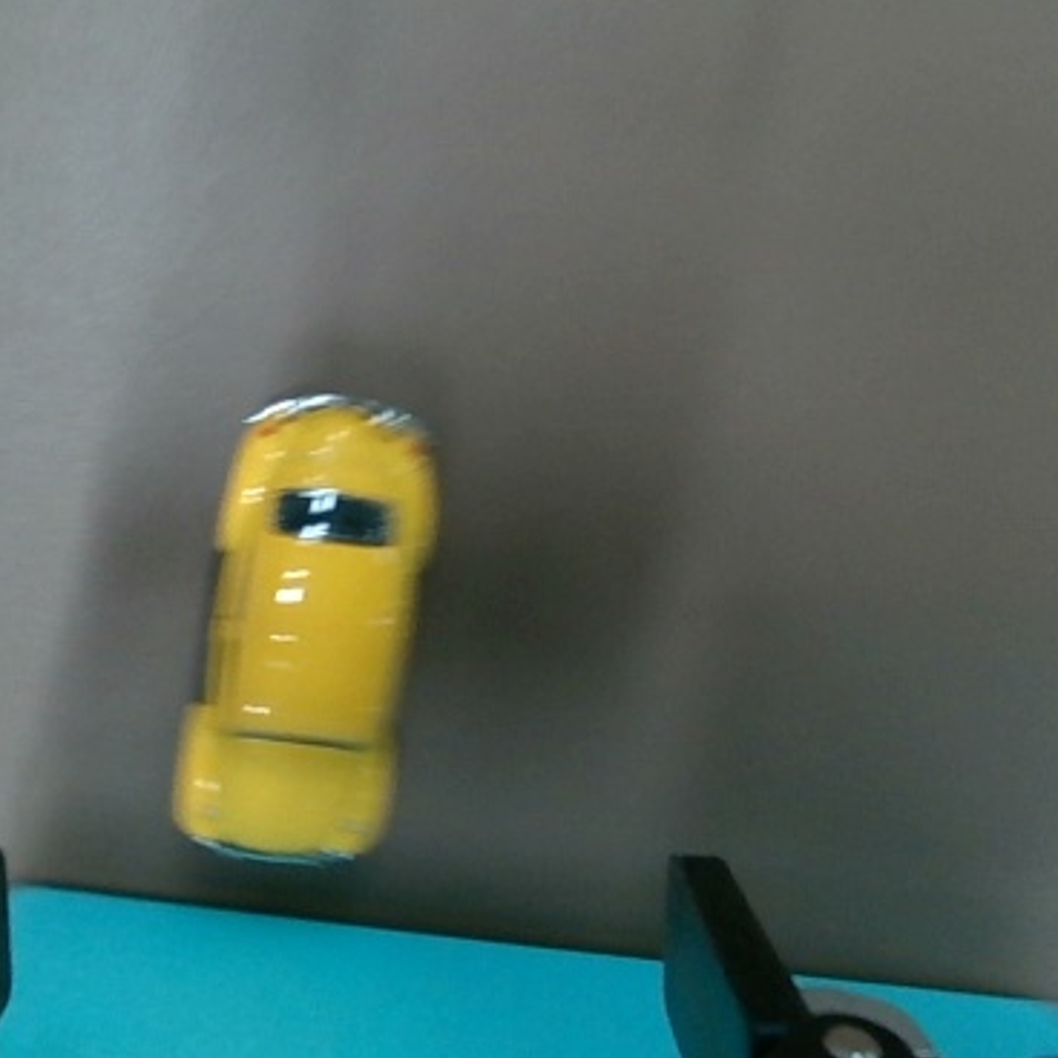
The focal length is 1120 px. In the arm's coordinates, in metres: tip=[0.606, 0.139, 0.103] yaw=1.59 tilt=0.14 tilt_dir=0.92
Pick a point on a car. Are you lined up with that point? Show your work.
Car: at (306, 631)
Spot straight below the gripper: (325, 701)
Error right in the image ≈ -0.004 m
Error up in the image ≈ 0.015 m
Image right, in the arm's axes = (cos(yaw), sin(yaw)) = (cos(1.59), sin(1.59)) = (-0.019, 1.000)
Image up, in the arm's axes = (-sin(yaw), cos(yaw)) = (-1.000, -0.019)
Move = error right * image right + error up * image up = -0.004 * (-0.019, 1.000) + 0.015 * (-1.000, -0.019) = (-0.015, -0.004) m
Goal = tip + move = (0.606, 0.139) + (-0.015, -0.004) = (0.591, 0.135) m
Length of the move = sqrt((-0.015)^2 + (-0.004)^2) = 0.016 m
Lined up (within 0.02 m)? 0.016 < 0.02, so yes
